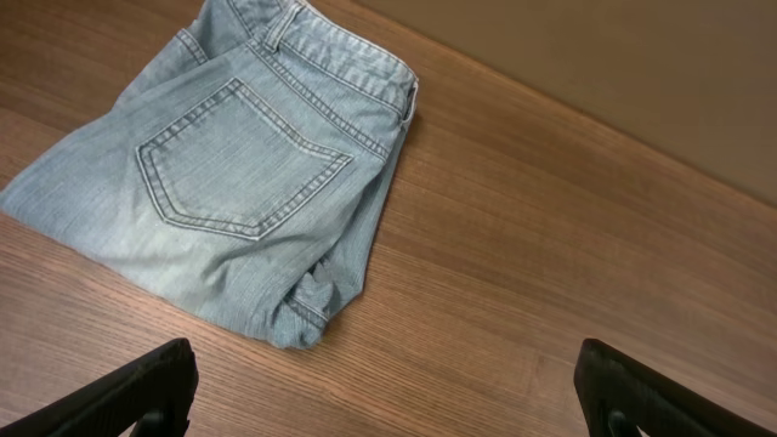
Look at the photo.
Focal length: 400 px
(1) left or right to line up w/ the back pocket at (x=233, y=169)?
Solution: Left.
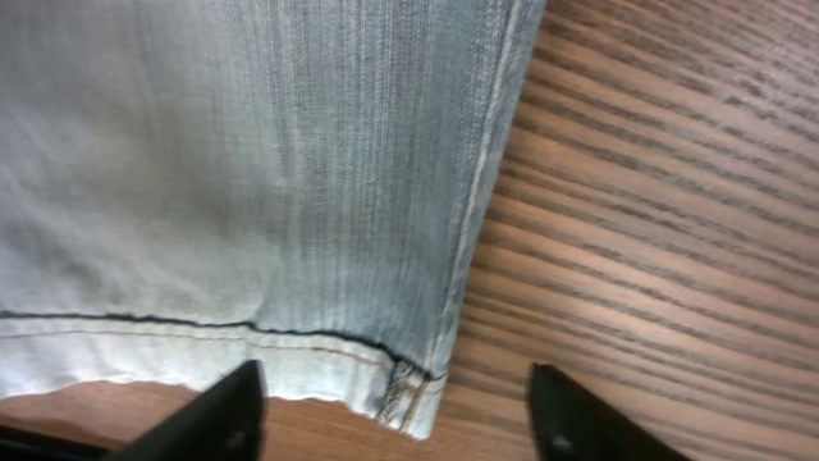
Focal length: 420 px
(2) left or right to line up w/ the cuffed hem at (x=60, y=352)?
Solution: Left.
